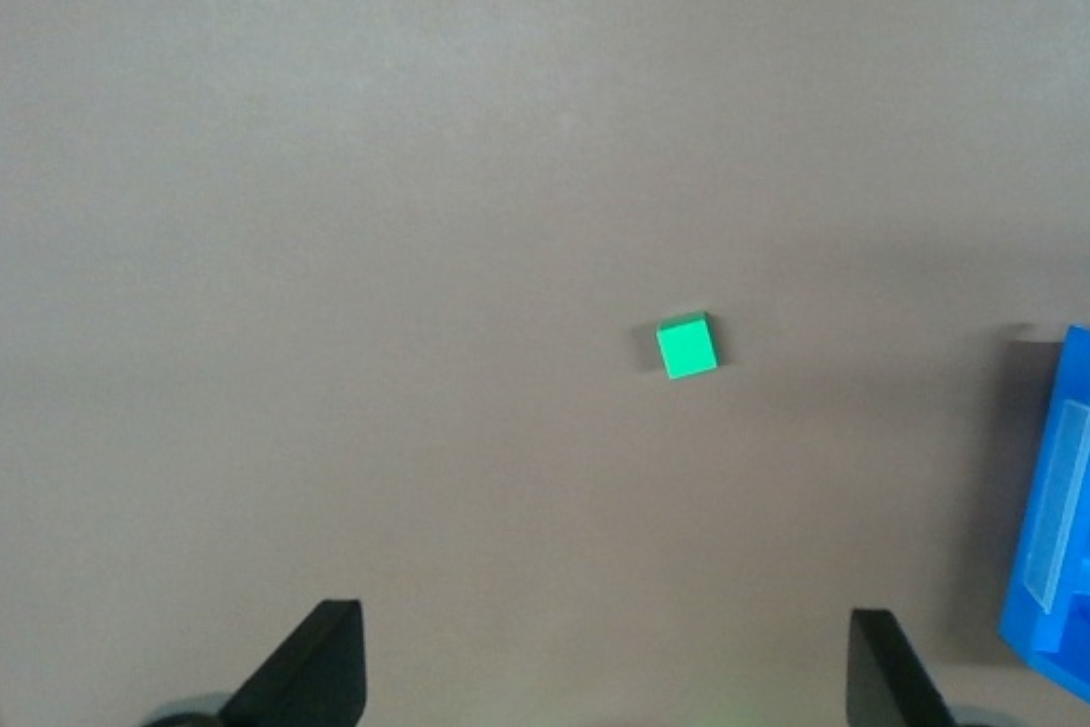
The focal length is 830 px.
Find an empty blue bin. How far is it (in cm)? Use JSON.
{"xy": [1052, 513], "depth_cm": 58.7}
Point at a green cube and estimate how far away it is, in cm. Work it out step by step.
Pixel: (689, 347)
Opposite edges: (680, 318), (693, 372)
Apparent size = sqrt((693 - 680)**2 + (372 - 318)**2) = 56 px
Real size ~ 3.9 cm
Distance from the camera = focal length * real size / apparent size = 830 * 3.9 / 56 = 57.8 cm
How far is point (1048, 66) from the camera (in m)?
0.549
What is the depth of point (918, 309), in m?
0.591
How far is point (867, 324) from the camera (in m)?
0.595
